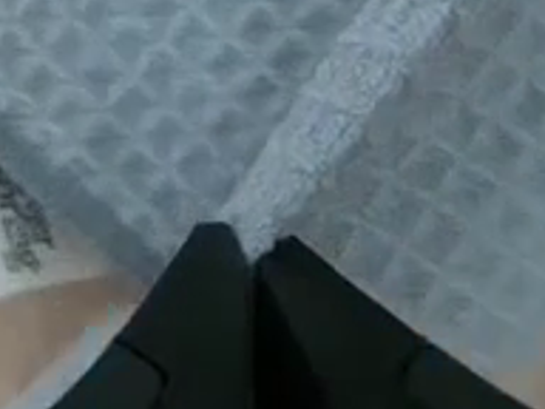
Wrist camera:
From this vantage point, how far off is the white tag @ [1, 225]?
14.6 centimeters
Is point [282, 316] further away from the camera than point [106, 4]? True or false?
false
Quick check: how far is point [137, 166] from the white tag @ [1, 225]?
2.6 centimeters
i need the depth for point [432, 353]
7.6 centimeters
distance from point [106, 4] to point [194, 100]?
2.0 centimeters
